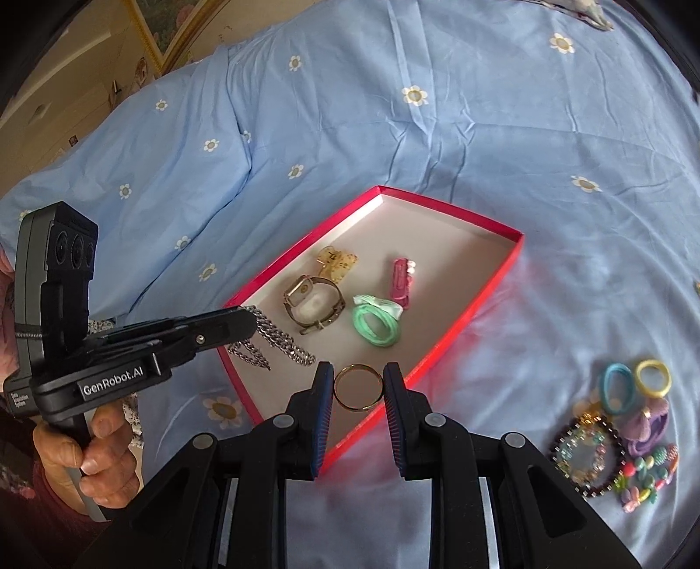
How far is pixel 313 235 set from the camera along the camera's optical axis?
0.321 meters

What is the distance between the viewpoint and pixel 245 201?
2.020ft

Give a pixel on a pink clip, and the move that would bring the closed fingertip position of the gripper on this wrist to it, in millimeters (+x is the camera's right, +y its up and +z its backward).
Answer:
[403, 278], offset (44, 57, -123)

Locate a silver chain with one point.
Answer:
(280, 344)

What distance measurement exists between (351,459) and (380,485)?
0.031 meters

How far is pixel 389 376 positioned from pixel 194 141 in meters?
0.879

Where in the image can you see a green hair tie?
[376, 324]

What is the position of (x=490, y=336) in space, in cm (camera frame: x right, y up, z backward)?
(10.8, -2.9, -19.5)

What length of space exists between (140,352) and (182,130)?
866 mm

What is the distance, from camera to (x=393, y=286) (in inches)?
9.74

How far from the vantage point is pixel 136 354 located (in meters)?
0.081

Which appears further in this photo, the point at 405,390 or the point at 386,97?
the point at 386,97

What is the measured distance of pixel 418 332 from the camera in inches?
8.67

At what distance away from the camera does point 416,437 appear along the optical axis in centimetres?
7.3

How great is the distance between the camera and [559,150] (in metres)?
0.276

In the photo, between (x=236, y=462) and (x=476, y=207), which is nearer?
(x=236, y=462)

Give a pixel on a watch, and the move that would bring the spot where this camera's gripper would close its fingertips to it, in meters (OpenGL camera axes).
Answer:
(313, 303), offset (-0.046, 0.033, -0.154)

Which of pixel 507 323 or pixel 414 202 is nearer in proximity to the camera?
pixel 507 323

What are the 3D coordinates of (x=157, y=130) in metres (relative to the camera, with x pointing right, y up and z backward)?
(-0.620, 0.531, -0.539)

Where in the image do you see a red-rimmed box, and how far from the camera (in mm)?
(489,288), 204 mm

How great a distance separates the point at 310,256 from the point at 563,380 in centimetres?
29.8

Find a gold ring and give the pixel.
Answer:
[358,387]

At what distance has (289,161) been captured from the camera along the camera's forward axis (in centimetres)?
59.7
